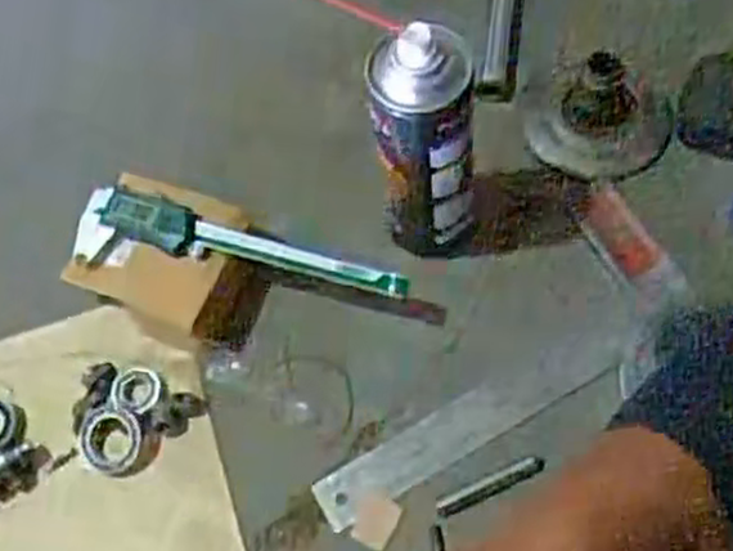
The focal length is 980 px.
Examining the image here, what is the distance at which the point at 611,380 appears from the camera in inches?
25.74

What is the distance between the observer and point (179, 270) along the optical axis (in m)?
0.678

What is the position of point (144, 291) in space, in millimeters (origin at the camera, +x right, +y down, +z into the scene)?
(-153, 11, 683)

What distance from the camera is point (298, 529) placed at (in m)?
0.652

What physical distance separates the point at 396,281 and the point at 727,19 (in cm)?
29.2

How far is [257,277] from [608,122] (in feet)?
0.921

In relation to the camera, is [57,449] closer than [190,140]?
Yes

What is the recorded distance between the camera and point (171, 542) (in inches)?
25.63

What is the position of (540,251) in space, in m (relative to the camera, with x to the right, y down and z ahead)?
(0.122, -0.017, 0.680)

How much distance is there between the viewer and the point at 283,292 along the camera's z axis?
66.6cm

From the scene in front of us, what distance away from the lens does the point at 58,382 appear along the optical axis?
70.2 centimetres

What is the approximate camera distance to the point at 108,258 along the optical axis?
68.8 centimetres

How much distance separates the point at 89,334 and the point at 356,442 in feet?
0.681

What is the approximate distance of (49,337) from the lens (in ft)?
2.341

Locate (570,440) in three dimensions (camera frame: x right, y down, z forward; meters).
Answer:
(0.134, 0.109, 0.644)

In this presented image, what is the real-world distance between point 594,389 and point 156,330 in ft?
0.989

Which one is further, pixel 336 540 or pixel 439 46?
pixel 336 540

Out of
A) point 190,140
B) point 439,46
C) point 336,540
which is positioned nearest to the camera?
point 439,46

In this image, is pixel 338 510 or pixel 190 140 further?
pixel 190 140

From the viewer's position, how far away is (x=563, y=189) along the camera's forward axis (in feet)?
2.359

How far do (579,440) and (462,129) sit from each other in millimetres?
222

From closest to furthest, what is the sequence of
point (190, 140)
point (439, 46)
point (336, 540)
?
point (439, 46), point (336, 540), point (190, 140)

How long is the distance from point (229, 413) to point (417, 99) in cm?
26.0
